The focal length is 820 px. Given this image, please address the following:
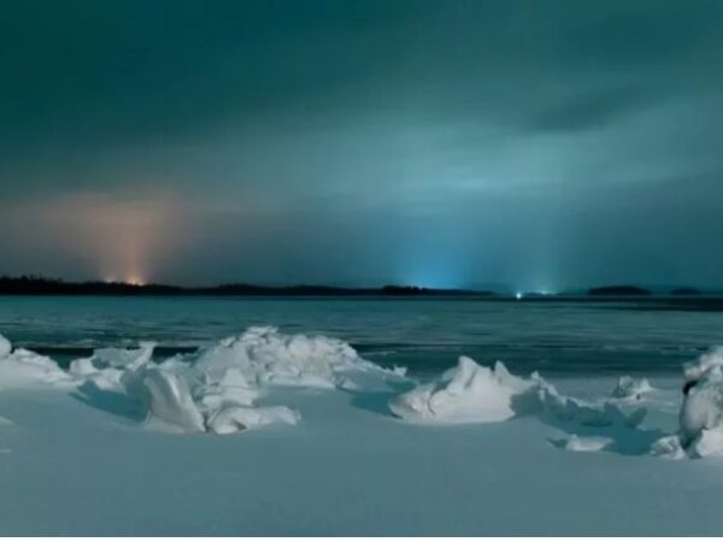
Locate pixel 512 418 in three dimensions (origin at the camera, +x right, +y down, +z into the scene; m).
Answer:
(1.20, 1.17, 6.48)

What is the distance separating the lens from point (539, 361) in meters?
15.0

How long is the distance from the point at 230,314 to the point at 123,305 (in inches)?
854

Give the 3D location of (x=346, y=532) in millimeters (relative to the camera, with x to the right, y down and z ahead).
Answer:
(-66, 1151, 3590)

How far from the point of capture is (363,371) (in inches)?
389

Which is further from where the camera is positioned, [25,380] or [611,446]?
[25,380]

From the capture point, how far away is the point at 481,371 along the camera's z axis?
259 inches

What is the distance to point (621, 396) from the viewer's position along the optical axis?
8461mm

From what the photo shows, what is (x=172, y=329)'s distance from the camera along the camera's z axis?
25.2 meters

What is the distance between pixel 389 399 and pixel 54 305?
55543 millimetres

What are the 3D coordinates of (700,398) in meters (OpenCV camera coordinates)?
(2.09, 0.78, 5.04)

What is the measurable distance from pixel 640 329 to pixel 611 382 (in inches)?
669

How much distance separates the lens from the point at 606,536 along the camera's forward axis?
138 inches

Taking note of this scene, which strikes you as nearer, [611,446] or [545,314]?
[611,446]

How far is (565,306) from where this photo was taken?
67625 mm

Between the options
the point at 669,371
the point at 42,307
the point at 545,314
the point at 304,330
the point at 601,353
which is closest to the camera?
the point at 669,371

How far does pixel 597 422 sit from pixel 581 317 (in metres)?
34.5

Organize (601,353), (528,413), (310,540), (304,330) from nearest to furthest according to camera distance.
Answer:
1. (310,540)
2. (528,413)
3. (601,353)
4. (304,330)

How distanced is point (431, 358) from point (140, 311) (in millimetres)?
30641

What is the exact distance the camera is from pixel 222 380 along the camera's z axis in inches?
280

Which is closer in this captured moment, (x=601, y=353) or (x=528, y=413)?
(x=528, y=413)

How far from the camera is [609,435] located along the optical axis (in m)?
5.87

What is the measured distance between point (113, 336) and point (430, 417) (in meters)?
16.9
